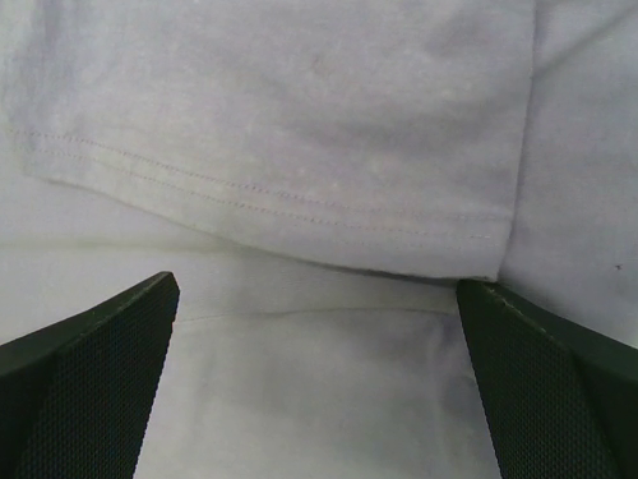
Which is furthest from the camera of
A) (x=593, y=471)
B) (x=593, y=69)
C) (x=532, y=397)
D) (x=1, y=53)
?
(x=1, y=53)

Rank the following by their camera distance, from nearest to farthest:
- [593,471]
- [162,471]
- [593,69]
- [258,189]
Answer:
[593,471]
[593,69]
[258,189]
[162,471]

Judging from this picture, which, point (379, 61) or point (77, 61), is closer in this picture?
point (379, 61)

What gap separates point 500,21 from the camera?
0.415ft

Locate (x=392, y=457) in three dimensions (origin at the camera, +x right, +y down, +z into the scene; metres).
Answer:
(0.026, 0.077, 0.179)

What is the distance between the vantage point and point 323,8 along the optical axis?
144 mm

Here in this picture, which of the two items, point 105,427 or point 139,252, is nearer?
point 105,427

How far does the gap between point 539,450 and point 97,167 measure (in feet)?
0.58

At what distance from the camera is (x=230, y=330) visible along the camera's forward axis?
192mm

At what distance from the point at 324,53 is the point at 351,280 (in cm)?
7.2

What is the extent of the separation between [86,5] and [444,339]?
169mm

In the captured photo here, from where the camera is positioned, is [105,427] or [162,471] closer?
[105,427]

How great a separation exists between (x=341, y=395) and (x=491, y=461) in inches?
2.10

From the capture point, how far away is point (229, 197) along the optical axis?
175 millimetres

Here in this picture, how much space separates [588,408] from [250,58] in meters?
0.13

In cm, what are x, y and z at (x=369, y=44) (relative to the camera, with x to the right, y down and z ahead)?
(1.4, -5.6, 14.1)

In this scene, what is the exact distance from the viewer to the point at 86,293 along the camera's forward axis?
21.8cm

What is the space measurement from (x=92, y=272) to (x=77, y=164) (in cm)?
4.6

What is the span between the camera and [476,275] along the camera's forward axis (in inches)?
5.78

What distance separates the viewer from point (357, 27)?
0.463ft

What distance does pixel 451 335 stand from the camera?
0.16m

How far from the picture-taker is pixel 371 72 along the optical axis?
14.3cm

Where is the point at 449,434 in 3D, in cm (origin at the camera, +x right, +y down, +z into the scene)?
(4.3, 6.4, 16.7)
